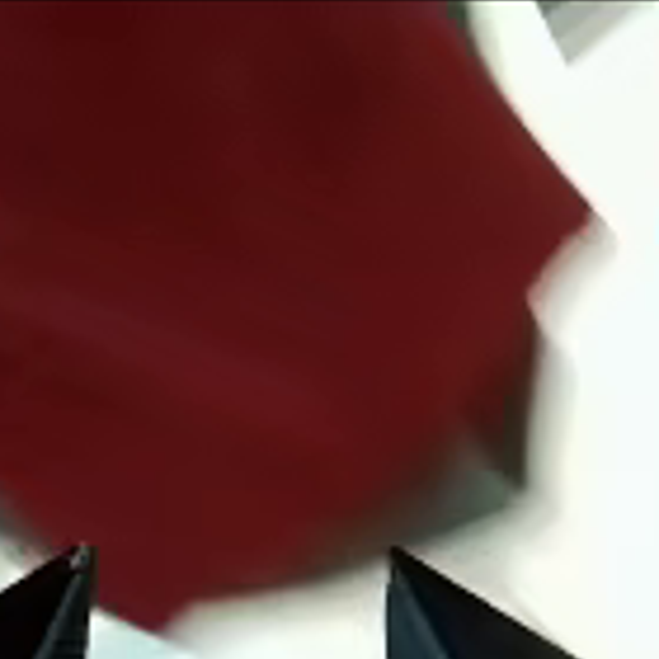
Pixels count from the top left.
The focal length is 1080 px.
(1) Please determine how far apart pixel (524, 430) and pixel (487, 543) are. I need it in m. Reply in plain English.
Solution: In the real scene, pixel (524, 430) and pixel (487, 543) are separated by 0.047 m, point to point.
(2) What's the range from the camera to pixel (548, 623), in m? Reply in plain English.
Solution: In this image, the depth of pixel (548, 623) is roughly 0.421 m.
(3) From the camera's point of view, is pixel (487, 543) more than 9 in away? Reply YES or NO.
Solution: YES
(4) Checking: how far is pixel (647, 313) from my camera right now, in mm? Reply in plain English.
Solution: The range from the camera to pixel (647, 313) is 397 mm.
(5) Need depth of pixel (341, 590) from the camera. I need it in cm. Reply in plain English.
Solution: In camera coordinates, pixel (341, 590) has a depth of 41.0 cm.
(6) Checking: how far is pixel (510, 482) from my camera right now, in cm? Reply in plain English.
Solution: The camera sees pixel (510, 482) at a depth of 40.7 cm.
